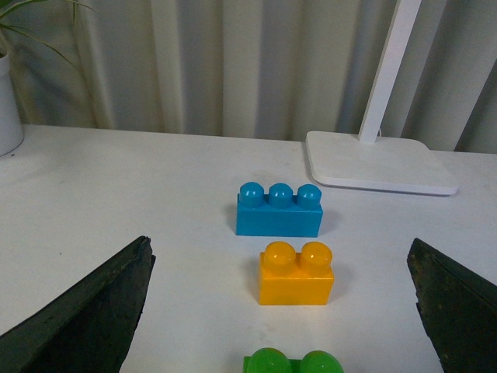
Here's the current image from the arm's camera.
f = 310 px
Looking down the gripper's axis, how far ahead of the tips is the three-stud blue brick?
[A] 403 millimetres
[B] 205 millimetres
B
